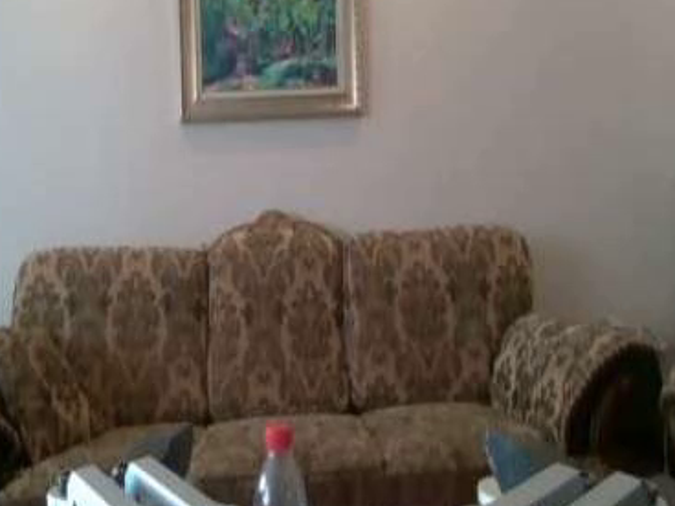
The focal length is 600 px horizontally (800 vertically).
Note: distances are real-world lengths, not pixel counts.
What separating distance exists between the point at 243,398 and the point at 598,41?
2.000m

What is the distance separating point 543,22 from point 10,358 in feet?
7.913

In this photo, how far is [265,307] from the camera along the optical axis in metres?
2.293

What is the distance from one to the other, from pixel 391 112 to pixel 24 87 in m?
1.614

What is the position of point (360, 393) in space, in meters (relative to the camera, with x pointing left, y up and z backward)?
(-0.082, -0.395, -2.249)

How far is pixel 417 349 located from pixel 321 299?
1.278 feet

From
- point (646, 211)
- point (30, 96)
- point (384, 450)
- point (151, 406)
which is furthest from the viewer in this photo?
point (646, 211)

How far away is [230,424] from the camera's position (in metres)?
2.071

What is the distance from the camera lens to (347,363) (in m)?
2.286

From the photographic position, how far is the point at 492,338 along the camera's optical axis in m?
2.324

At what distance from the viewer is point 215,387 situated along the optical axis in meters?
2.214

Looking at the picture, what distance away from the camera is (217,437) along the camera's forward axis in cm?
193.7

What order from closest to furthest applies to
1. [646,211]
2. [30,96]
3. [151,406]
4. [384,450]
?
1. [384,450]
2. [151,406]
3. [30,96]
4. [646,211]

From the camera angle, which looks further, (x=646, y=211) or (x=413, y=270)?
(x=646, y=211)

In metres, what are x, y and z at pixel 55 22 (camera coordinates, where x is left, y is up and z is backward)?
(1.236, 0.757, -2.527)

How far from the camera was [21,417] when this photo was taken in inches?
67.95

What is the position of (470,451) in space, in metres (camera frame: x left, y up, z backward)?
(-0.375, -0.426, -1.726)

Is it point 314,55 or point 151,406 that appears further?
point 314,55

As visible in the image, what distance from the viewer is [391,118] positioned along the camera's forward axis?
2682 millimetres

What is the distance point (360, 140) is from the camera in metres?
2.666

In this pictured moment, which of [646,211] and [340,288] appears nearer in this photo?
[340,288]

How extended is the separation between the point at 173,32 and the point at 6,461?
4.973 ft

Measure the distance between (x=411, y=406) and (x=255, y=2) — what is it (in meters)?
1.458
